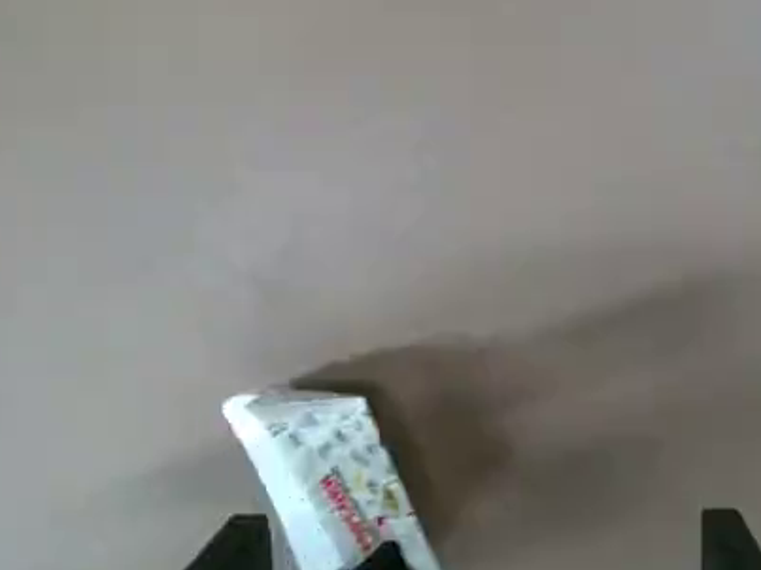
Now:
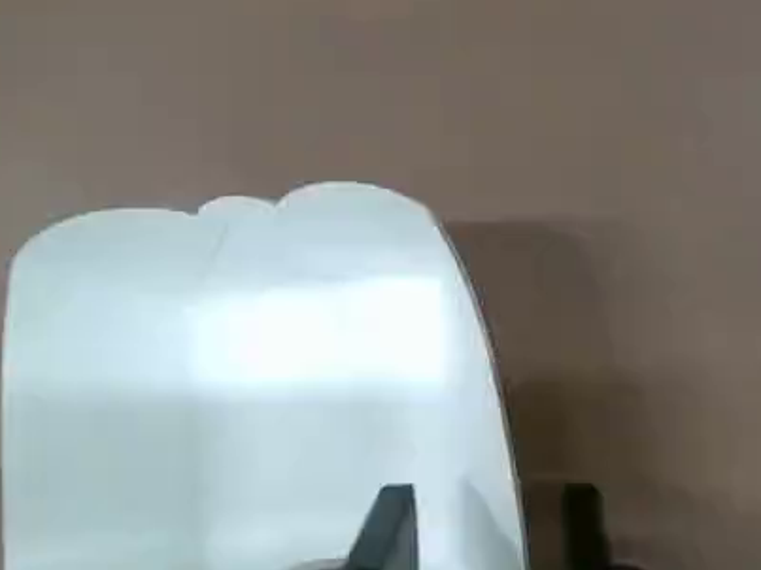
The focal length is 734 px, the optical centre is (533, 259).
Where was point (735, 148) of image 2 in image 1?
[547, 260]
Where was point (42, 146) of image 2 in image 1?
[206, 333]
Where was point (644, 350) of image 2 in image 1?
[532, 369]
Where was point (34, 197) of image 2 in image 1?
[212, 360]
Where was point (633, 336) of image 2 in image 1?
[525, 364]
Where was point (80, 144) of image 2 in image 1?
[224, 328]
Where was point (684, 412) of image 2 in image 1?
[559, 394]
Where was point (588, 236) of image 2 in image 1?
[489, 320]
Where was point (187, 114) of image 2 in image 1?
[273, 301]
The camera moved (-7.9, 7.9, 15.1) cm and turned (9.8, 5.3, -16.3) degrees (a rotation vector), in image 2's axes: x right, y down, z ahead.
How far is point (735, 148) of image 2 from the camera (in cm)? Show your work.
Match in image 1: (547, 260)
Lens distortion: small
Corrected for the turn = (547, 260) rotated by (-9.8, -5.3, 16.3) degrees = (461, 380)
Parallax in x = 461 - 735 = -274 px
Pixels from centre = 461 - 533 = -72 px
Depth = (focal length * move right - pixels from centre * move ahead) / parallax = (734 * (-7.9) - (-72) * 15.1) / (-274) = (-5798.6 - (-1087.2)) / (-274) = -4711.4 / (-274) = 17.2 cm
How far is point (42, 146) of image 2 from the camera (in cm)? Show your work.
Match in image 1: (206, 333)
Lens distortion: small
Corrected for the turn = (206, 333) rotated by (-9.8, -5.3, 16.3) degrees = (86, 355)
Parallax in y = 355 - 146 = 209 px
Pixels from centre = 355 - 259 = 96 px
Depth = (focal length * move down - pixels from centre * move ahead) / parallax = (734 * 7.9 - 96 * 15.1) / 209 = (5798.6 - 1449.6) / 209 = 4349 / 209 = 20.8 cm
